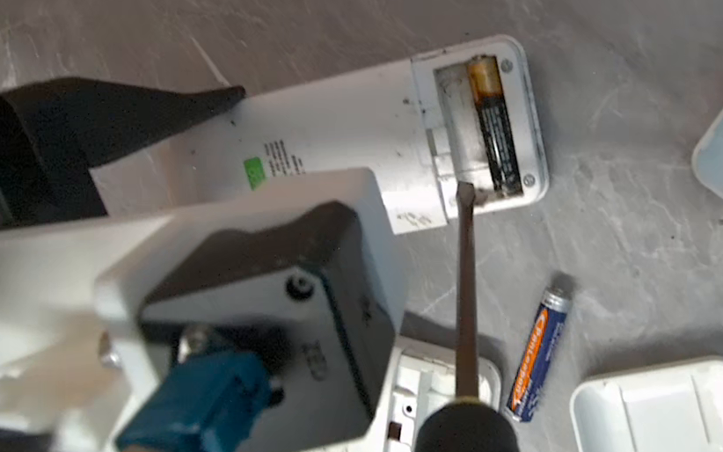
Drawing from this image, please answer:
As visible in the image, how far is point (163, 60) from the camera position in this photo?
0.279m

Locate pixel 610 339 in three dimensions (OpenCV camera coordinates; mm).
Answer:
(85, 36, 193)

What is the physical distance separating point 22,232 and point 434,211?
117 mm

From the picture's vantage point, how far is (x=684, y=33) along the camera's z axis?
17.7cm

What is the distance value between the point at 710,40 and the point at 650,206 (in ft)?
0.180

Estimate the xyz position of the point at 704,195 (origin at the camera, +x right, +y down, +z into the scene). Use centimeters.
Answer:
(11.2, -0.9, 17.7)

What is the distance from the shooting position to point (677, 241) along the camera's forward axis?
182 millimetres

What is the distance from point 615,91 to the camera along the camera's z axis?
0.188 metres

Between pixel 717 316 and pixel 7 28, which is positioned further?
pixel 7 28

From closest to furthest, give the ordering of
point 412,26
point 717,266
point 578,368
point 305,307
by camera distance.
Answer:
point 305,307, point 717,266, point 578,368, point 412,26

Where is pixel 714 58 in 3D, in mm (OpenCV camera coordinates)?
(115, -51, 173)

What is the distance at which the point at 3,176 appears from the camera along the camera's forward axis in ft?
0.498

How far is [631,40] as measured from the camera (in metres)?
0.185

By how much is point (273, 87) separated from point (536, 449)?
0.166 metres

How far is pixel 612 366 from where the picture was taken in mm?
194

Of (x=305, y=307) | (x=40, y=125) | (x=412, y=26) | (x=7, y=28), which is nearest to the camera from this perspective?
(x=305, y=307)

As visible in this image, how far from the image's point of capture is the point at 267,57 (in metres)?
0.253

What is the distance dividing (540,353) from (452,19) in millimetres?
117

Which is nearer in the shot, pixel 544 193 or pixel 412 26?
pixel 544 193

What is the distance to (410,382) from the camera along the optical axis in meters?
0.212

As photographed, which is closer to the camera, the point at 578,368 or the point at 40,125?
the point at 40,125

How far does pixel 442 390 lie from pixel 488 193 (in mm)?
67

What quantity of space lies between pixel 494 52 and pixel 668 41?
0.059 m
